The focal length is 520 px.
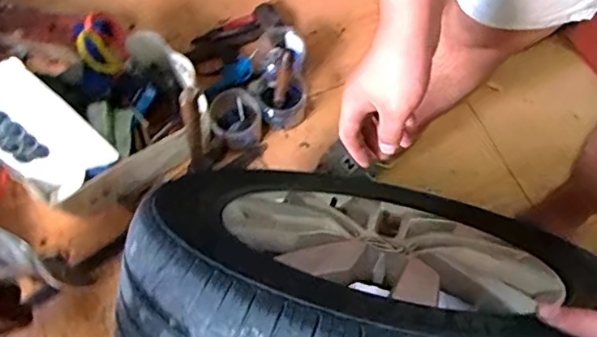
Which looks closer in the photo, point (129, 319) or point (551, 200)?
point (129, 319)

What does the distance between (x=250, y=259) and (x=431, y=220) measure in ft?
1.125

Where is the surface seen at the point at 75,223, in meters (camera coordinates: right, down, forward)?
(-0.449, 0.111, 1.046)

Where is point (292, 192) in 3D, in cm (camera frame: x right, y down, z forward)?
(-1.0, 3.8, 85.7)

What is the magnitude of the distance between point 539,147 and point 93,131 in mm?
923

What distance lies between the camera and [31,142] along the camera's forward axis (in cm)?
93.4

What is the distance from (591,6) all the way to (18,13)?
1141 mm

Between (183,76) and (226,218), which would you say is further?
(183,76)

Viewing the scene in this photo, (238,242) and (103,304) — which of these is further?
(103,304)

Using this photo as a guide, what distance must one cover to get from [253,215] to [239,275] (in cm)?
23.6

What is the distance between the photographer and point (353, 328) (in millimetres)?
398

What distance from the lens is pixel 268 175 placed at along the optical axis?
2.901 feet

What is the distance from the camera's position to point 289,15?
124.8cm

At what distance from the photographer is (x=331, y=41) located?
1231 mm

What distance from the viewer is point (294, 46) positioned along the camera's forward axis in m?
1.116

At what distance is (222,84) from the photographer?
1.121 meters

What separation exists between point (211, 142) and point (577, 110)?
0.808 meters

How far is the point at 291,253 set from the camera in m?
0.561

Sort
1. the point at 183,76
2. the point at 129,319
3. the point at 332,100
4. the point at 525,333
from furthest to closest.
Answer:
the point at 332,100 → the point at 183,76 → the point at 129,319 → the point at 525,333

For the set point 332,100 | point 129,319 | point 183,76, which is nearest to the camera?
point 129,319

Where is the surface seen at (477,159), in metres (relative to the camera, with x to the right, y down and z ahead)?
(0.384, -0.020, 1.129)

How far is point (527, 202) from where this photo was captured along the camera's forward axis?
3.689ft

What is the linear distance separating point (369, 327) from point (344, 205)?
47.6cm
